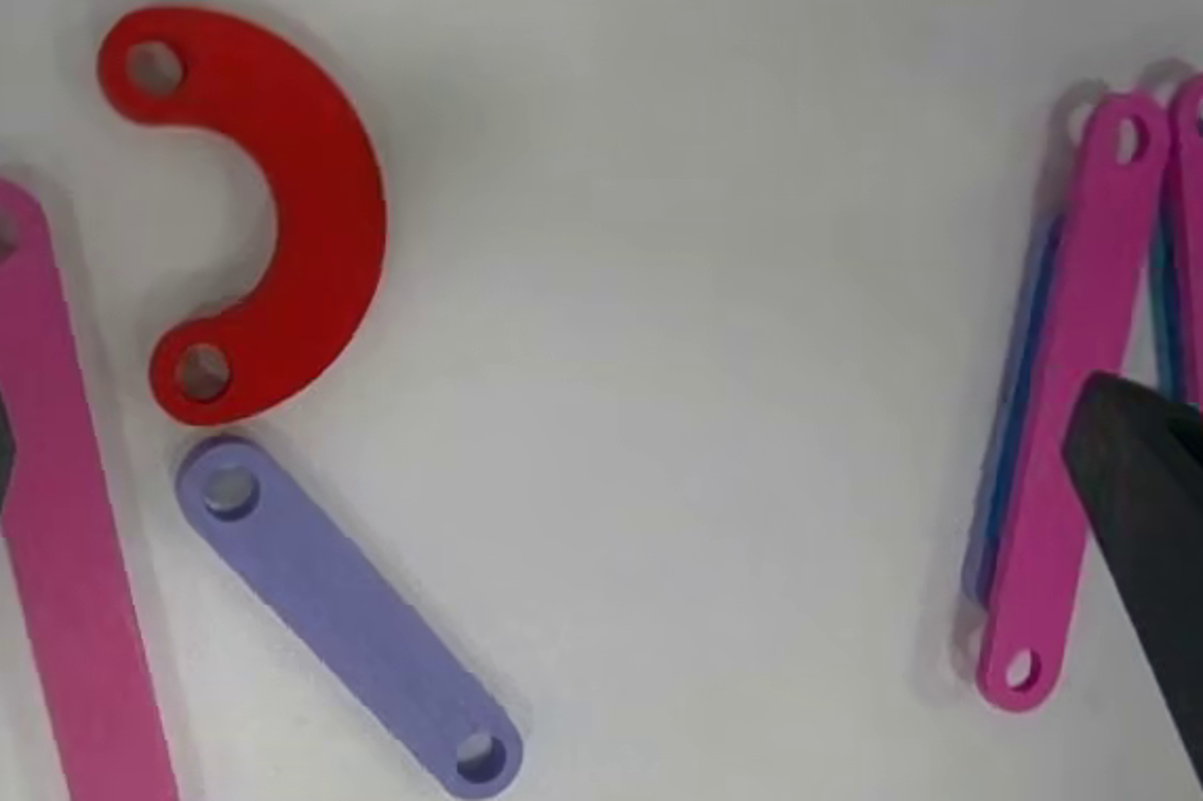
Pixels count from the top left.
### In photo terms, if a rope tied to the red curve is pulled leftwards, does the red curve move toward the centre or away from the centre?
Away from the centre

### Suppose another picture is butted against this photo's right edge. Is the red curve nearer that shared border than the opposite edge?
No

### If an outpainting tool extended the scene outward past the pink strip located at (60,538), away from the purple strip located at (350,612), which border would grow, left or right?
Left

### Which way do you tap the purple strip located at (350,612), left or right in this view, to open the gap between it and the pink strip located at (60,538)?
Right

